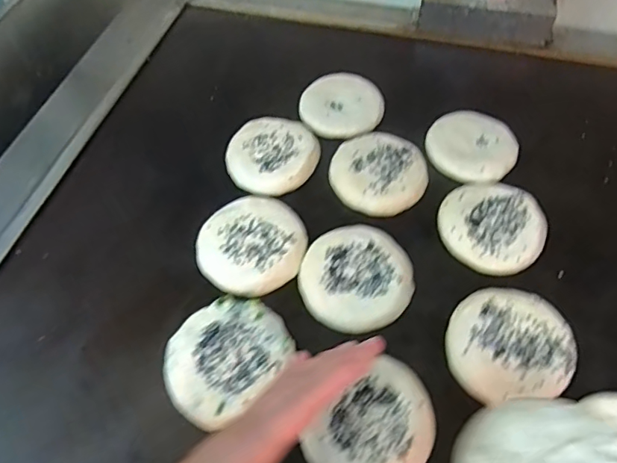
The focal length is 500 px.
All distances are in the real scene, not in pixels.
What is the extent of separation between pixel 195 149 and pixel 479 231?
37.1 centimetres

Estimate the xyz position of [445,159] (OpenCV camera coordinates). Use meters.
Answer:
(0.175, -0.092, 0.635)

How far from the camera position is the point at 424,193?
605mm

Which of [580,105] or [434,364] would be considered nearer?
[434,364]

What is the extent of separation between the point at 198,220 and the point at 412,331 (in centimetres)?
27.5

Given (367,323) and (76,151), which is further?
(76,151)

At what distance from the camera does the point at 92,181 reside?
0.641 meters

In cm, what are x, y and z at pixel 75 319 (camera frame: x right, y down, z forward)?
(-24.9, 9.5, 53.4)

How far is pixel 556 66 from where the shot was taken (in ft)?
2.435

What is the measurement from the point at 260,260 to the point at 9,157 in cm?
39.1

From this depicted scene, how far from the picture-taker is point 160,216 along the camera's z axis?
600 mm

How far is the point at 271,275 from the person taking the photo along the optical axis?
0.536 metres

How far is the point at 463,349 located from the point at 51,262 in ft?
1.521

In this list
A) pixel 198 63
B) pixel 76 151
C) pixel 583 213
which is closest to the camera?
pixel 583 213

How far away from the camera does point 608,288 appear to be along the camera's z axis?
21.17 inches

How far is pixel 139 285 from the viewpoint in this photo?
550 millimetres

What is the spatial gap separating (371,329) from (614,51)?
613 millimetres

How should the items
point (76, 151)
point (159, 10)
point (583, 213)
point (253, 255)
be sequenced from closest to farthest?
point (253, 255), point (583, 213), point (76, 151), point (159, 10)

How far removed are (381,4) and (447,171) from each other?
0.398 metres

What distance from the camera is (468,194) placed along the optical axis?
593 millimetres

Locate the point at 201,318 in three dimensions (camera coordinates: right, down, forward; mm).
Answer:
(-108, 88, 503)

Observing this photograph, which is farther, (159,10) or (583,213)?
(159,10)

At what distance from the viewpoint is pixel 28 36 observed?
0.785 metres
